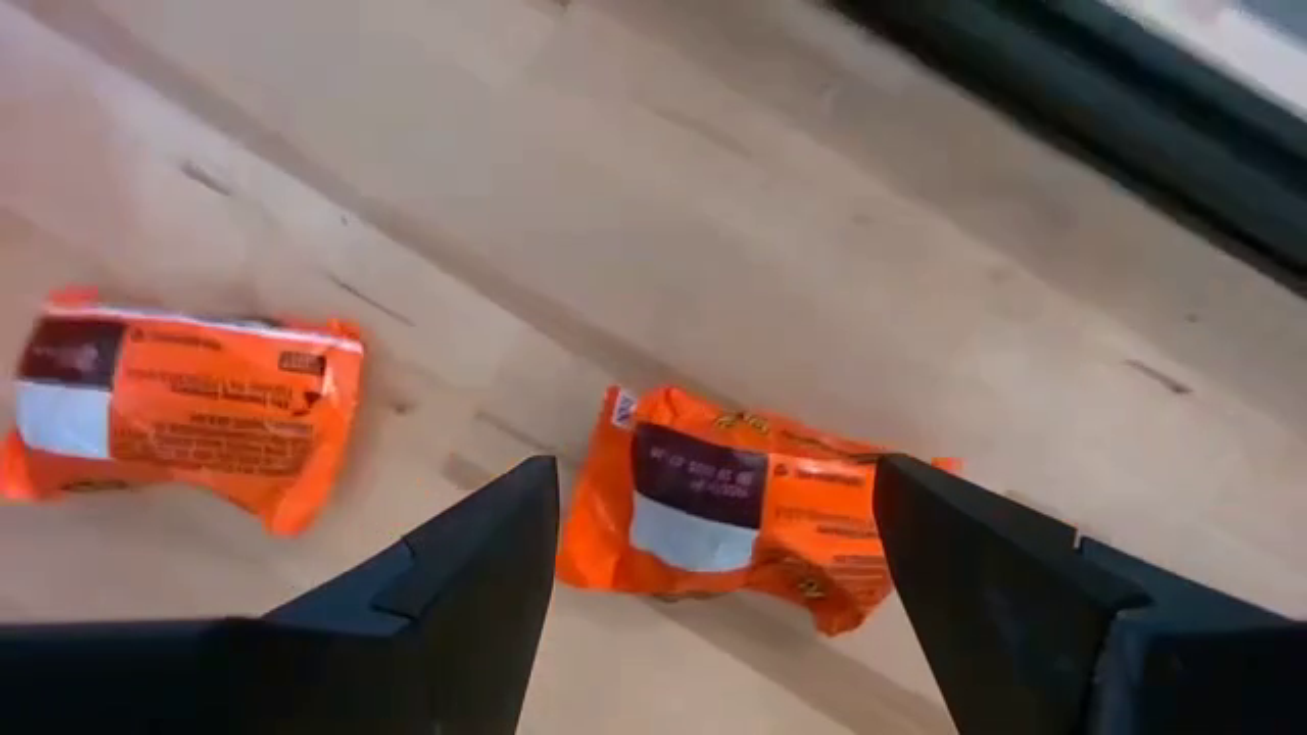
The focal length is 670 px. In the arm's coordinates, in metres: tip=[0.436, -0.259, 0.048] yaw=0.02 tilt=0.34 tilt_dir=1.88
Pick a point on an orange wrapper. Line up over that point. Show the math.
Orange wrapper: pixel (723, 493)
Where the gripper would land: (734, 462)
Gap right in the image ≈ -0.002 m
Gap up in the image ≈ -0.006 m
Image right, in the arm's axes = (cos(yaw), sin(yaw)) = (cos(0.02), sin(0.02)) = (1.000, 0.020)
Image up, in the arm's axes = (-sin(yaw), cos(yaw)) = (-0.020, 1.000)
Move = gap right × image right + gap up × image up = -0.002 × (1.000, 0.020) + (-0.006) × (-0.020, 1.000) = (-0.002, -0.006) m
Target = tip + move = (0.436, -0.259) + (-0.002, -0.006) = (0.434, -0.265) m
Distance to move = √((-0.002)² + (-0.006)²) = 0.006 m
Lined up before moving (within 0.02 m)? 0.006 < 0.02, so yes
